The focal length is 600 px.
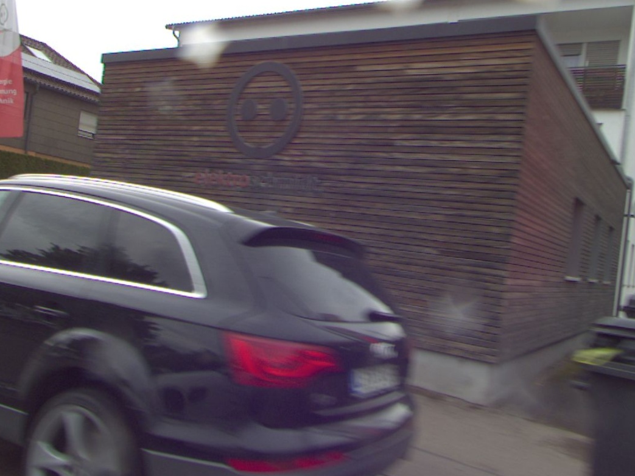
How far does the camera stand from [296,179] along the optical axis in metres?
7.58

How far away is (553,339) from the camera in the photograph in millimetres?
8545

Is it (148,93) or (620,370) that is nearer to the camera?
(620,370)

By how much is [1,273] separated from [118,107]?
663 centimetres

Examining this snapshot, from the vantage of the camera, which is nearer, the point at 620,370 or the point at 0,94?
the point at 620,370

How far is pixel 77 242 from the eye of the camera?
320 cm

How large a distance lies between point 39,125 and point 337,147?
2210 centimetres

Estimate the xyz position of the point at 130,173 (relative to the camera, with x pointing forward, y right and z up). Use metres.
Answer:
(9.18, -2.84, 0.95)

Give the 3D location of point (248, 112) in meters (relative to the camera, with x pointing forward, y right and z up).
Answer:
(8.00, -0.92, 1.60)

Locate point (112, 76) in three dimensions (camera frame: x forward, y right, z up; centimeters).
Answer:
(955, -323, 245)

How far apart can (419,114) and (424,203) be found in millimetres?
973

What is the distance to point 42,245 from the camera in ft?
10.7

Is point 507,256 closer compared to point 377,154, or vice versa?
point 507,256

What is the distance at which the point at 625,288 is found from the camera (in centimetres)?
1830

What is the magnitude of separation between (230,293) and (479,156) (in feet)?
14.5

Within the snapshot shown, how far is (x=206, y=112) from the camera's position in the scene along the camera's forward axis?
8437mm

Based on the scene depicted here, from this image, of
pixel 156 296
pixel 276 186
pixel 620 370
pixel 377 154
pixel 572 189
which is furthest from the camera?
pixel 572 189

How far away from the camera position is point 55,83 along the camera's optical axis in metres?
26.3

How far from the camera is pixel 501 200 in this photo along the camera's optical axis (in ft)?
20.2

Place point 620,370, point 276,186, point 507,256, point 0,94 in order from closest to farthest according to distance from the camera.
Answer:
point 620,370
point 507,256
point 276,186
point 0,94

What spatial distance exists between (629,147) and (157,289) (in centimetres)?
1579

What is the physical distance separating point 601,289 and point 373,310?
436 inches

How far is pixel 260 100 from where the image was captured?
7931 millimetres
